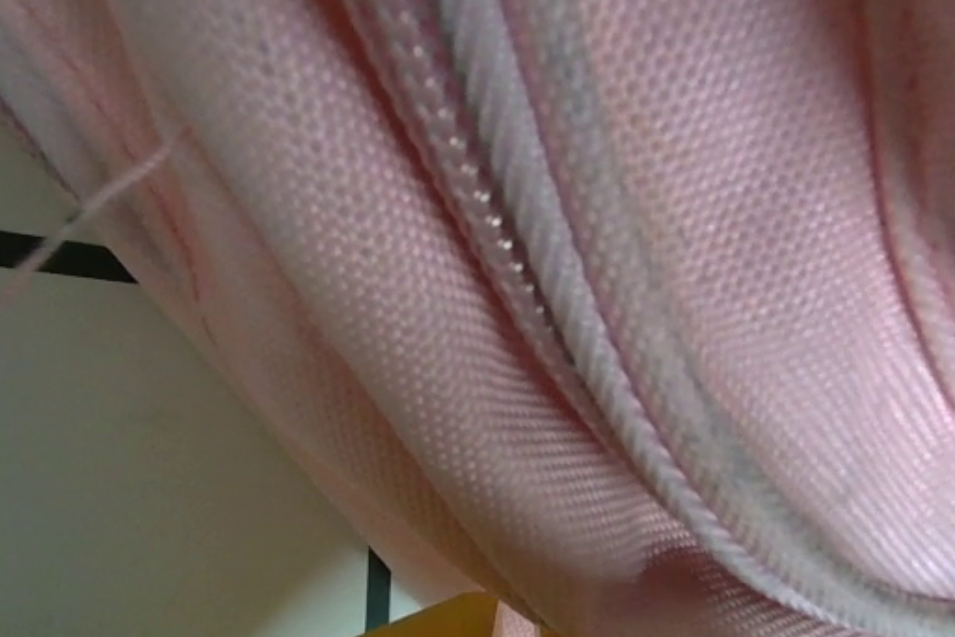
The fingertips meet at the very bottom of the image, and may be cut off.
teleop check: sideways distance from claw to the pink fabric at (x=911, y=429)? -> 3.3 cm to the right.
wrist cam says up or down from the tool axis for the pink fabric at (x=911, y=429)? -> Up.
